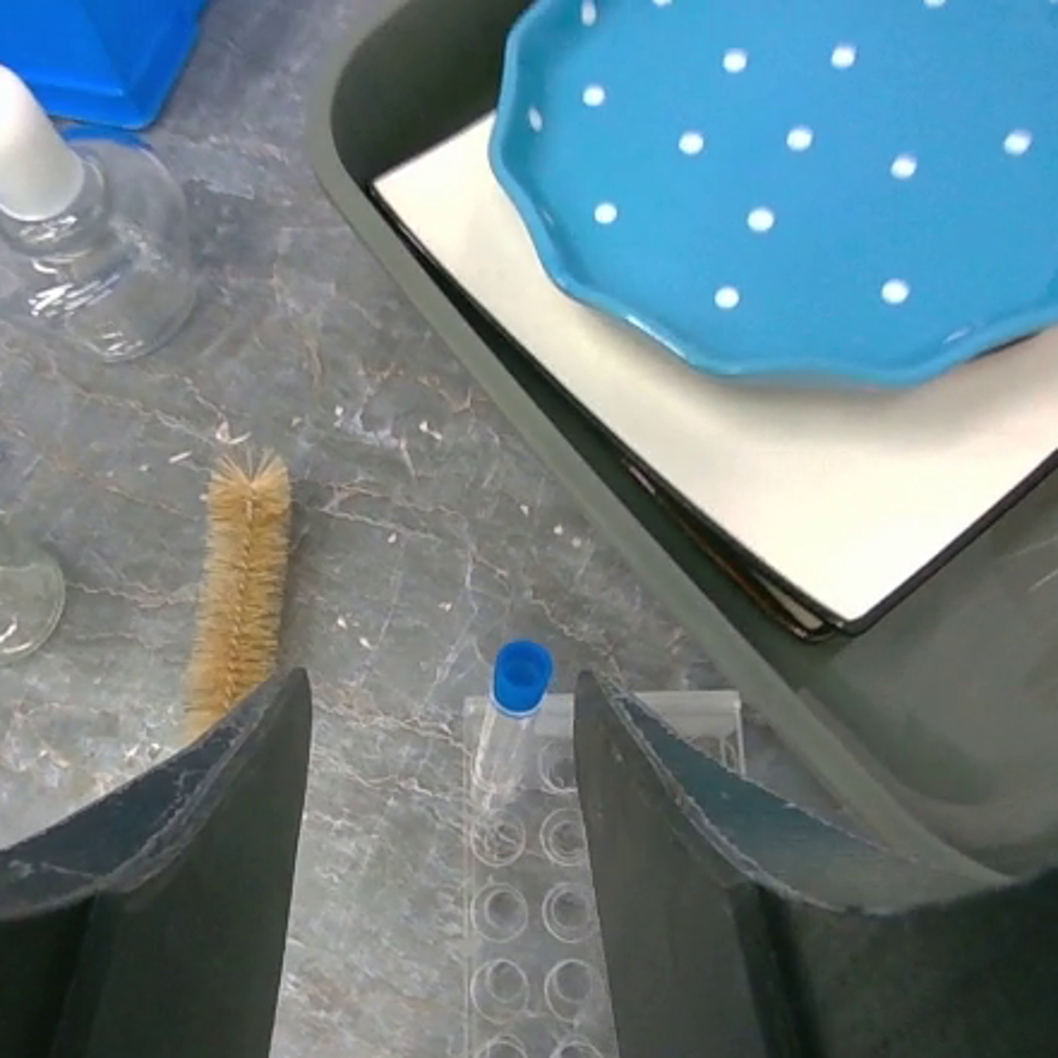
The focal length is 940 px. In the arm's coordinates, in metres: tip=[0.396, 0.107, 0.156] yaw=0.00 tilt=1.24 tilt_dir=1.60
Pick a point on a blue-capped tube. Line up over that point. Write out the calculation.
Blue-capped tube: at (519, 711)
Spot straight below the gripper: (484, 809)
Error right in the image ~ 0.012 m
Error up in the image ~ 0.011 m
Image right, in the arm's axes = (cos(yaw), sin(yaw)) = (cos(0.00), sin(0.00)) = (1.000, 0.000)
Image up, in the arm's axes = (-sin(yaw), cos(yaw)) = (0.000, 1.000)
Move = error right * image right + error up * image up = 0.012 * (1.000, 0.000) + 0.011 * (0.000, 1.000) = (0.012, 0.011) m
Target = tip + move = (0.396, 0.107) + (0.012, 0.011) = (0.408, 0.118) m
Distance to move = sqrt(0.012**2 + 0.011**2) = 0.016 m
Lined up before the move (within 0.02 m)? 0.016 < 0.02, so yes
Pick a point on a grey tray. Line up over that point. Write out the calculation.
Grey tray: at (519, 409)
Spot straight below the gripper: (484, 809)
Error right in the image ~ 0.015 m
Error up in the image ~ 0.099 m
Image right, in the arm's axes = (cos(yaw), sin(yaw)) = (cos(0.00), sin(0.00)) = (1.000, 0.000)
Image up, in the arm's axes = (-sin(yaw), cos(yaw)) = (0.000, 1.000)
Move = error right * image right + error up * image up = 0.015 * (1.000, 0.000) + 0.099 * (0.000, 1.000) = (0.015, 0.099) m
Target = tip + move = (0.396, 0.107) + (0.015, 0.099) = (0.411, 0.206) m
Distance to move = sqrt(0.015**2 + 0.099**2) = 0.100 m
Lined up before the move (within 0.02 m)? 0.100 >= 0.02, so no
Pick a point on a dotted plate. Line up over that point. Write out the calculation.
Dotted plate: at (843, 159)
Spot straight below the gripper: (484, 809)
Error right in the image ~ 0.117 m
Error up in the image ~ 0.185 m
Image right, in the arm's axes = (cos(yaw), sin(yaw)) = (cos(0.00), sin(0.00)) = (1.000, 0.000)
Image up, in the arm's axes = (-sin(yaw), cos(yaw)) = (0.000, 1.000)
Move = error right * image right + error up * image up = 0.117 * (1.000, 0.000) + 0.185 * (0.000, 1.000) = (0.117, 0.185) m
Target = tip + move = (0.396, 0.107) + (0.117, 0.185) = (0.513, 0.292) m
Distance to move = sqrt(0.117**2 + 0.185**2) = 0.219 m
Lined up before the move (within 0.02 m)? 0.219 >= 0.02, so no
